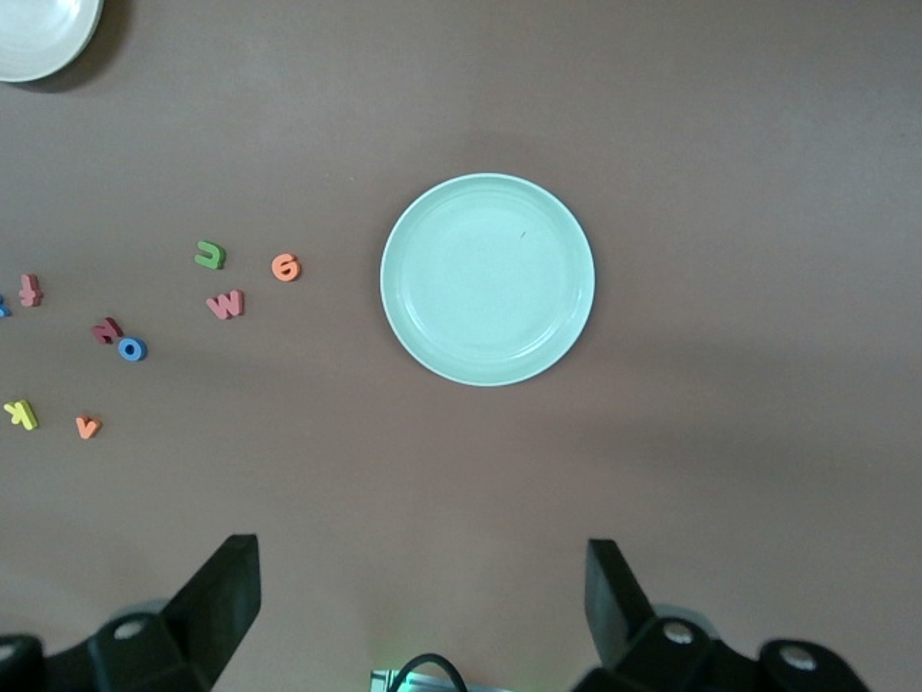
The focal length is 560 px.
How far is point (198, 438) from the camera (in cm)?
61.3
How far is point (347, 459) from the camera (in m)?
0.605
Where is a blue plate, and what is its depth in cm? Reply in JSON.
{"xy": [487, 274], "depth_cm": 53.6}
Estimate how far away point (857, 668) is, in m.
0.619
